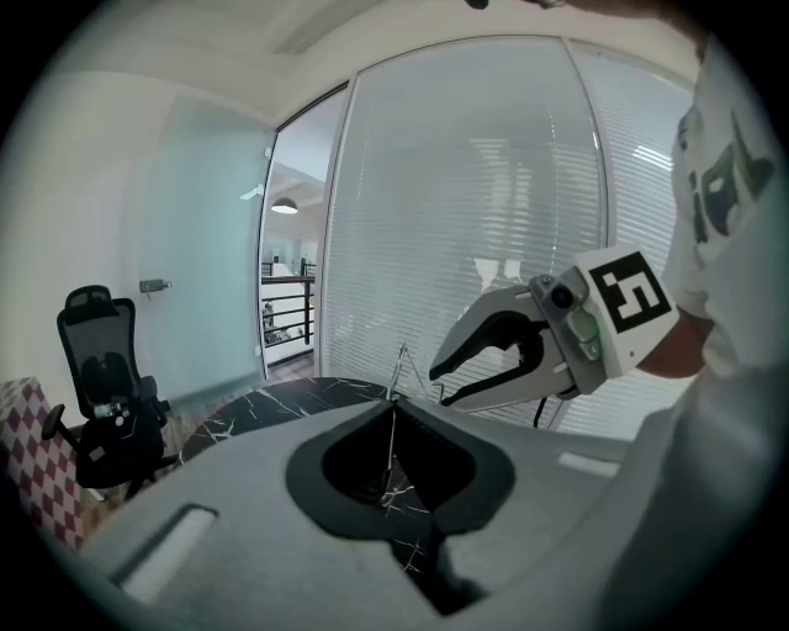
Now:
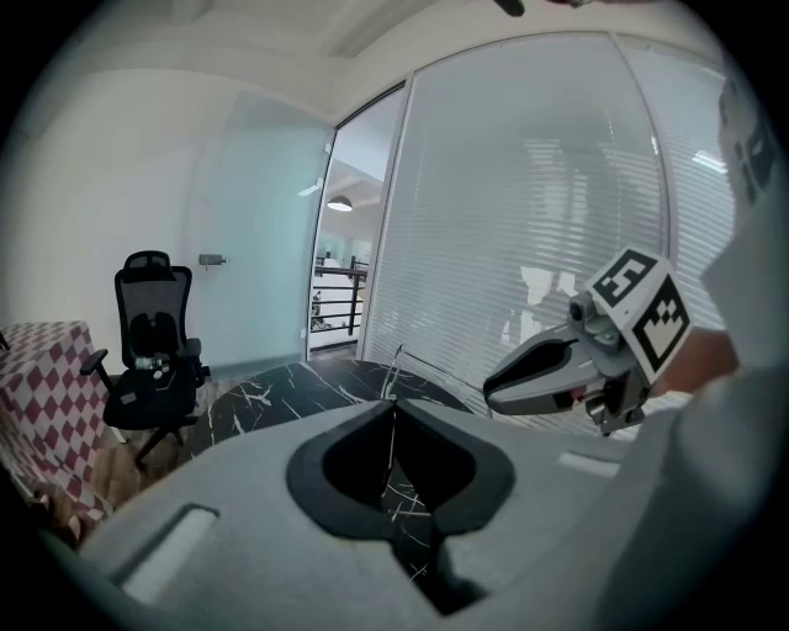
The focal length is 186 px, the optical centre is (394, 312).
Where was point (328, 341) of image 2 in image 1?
[285, 354]
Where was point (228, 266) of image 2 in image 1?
[171, 291]
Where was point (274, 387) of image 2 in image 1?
[236, 421]
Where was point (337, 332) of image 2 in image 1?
[292, 343]
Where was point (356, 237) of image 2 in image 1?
[305, 238]
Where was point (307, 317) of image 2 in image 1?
[259, 332]
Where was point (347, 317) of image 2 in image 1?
[301, 326]
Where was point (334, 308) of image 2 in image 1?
[287, 319]
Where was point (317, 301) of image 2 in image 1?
[268, 314]
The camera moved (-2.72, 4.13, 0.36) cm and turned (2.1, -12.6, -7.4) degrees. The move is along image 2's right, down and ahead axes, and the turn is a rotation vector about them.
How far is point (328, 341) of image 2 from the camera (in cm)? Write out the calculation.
Same point in image 1: (285, 354)
Lens distortion: too large to triangulate
Depth by eye: about 225.2 cm
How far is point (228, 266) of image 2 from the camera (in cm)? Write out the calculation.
Same point in image 1: (171, 291)
Lens distortion: too large to triangulate
Depth by eye: about 108.1 cm
